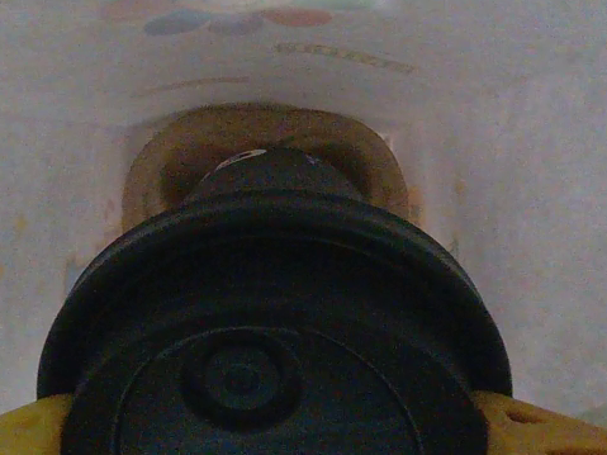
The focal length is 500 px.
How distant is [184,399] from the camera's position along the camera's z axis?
75 millimetres

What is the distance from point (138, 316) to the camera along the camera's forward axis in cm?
7.2

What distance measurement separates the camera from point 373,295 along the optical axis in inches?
2.98

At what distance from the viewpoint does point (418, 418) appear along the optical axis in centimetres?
7.5

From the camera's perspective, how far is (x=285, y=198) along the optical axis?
0.078 metres

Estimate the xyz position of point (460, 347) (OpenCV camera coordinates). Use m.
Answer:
(0.027, 0.021, 0.086)

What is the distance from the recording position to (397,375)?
0.073 m

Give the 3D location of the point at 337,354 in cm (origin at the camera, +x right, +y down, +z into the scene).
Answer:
(0.5, 1.8, 7.3)

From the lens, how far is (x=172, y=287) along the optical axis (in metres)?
0.074

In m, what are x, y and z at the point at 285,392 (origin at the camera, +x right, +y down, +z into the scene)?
(-0.003, 0.025, 0.076)

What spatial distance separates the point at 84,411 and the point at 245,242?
0.116 ft

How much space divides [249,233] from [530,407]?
55 mm

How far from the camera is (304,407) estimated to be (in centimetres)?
7.5

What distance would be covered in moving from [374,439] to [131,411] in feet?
0.125

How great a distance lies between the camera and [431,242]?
0.086m

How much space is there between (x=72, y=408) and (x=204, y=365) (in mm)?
21

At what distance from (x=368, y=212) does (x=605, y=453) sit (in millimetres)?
48
